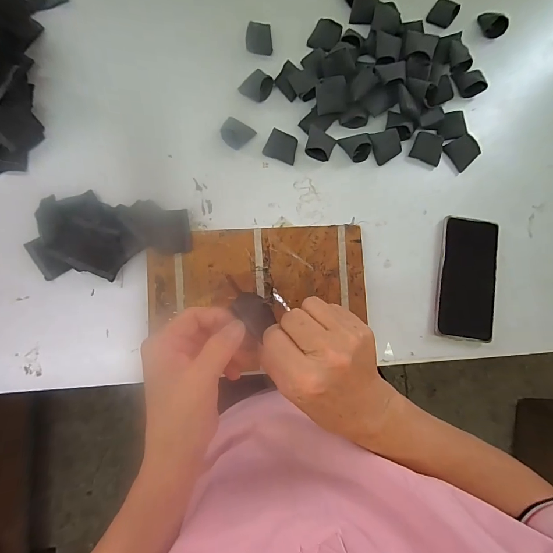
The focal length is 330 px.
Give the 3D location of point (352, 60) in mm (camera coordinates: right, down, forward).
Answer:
(101, -289, 445)

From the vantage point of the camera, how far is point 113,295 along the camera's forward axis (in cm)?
41.7

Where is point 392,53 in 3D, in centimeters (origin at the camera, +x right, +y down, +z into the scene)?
(15.2, -29.2, 43.7)

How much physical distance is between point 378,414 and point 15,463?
1.141m

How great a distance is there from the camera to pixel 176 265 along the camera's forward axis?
0.414 metres

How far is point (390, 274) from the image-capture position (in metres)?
0.446

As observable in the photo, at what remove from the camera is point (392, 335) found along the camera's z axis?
1.443 ft

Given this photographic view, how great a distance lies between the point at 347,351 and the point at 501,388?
1299 millimetres

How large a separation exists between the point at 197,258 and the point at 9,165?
0.871 feet

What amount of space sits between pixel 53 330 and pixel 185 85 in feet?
1.206

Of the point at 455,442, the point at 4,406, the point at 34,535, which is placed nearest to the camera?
the point at 455,442

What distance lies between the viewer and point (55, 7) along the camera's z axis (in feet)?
1.493

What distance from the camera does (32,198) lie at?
417mm

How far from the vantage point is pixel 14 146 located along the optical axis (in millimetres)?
414

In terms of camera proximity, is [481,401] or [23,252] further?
[481,401]

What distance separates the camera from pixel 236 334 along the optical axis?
0.781 feet

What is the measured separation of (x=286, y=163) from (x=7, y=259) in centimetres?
37.1

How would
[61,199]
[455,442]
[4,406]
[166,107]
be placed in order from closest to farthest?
[455,442] → [61,199] → [166,107] → [4,406]

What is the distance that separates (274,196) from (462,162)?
0.264 m

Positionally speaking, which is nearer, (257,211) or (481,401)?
(257,211)

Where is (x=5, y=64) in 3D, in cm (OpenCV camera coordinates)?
(-31.5, -24.7, 38.7)

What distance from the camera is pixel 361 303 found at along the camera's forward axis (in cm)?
42.7
